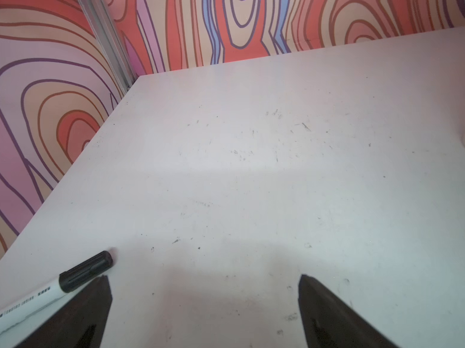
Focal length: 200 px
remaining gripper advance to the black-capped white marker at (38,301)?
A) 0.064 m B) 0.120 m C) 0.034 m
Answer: C) 0.034 m
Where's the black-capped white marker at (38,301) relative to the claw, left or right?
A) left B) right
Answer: A) left
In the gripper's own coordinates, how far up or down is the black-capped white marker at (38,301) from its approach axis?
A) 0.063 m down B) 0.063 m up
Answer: A) 0.063 m down
